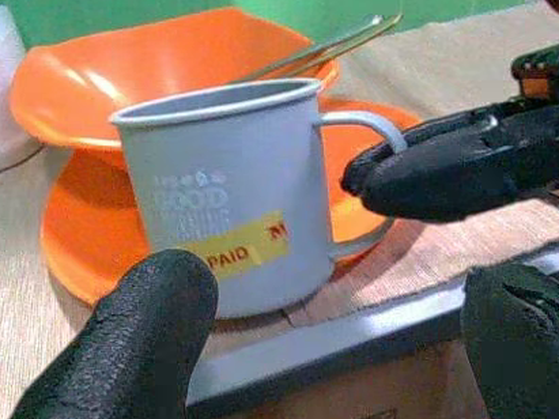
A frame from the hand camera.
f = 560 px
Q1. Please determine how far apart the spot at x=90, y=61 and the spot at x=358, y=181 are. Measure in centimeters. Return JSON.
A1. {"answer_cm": 25.2}

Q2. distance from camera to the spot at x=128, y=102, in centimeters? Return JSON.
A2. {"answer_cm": 37.3}

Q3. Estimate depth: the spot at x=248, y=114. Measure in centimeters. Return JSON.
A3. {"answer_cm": 17.6}

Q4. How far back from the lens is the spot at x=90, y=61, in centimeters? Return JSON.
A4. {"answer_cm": 36.7}

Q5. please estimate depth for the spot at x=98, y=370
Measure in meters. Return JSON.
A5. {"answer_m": 0.063}

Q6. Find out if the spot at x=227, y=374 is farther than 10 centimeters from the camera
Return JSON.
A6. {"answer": true}

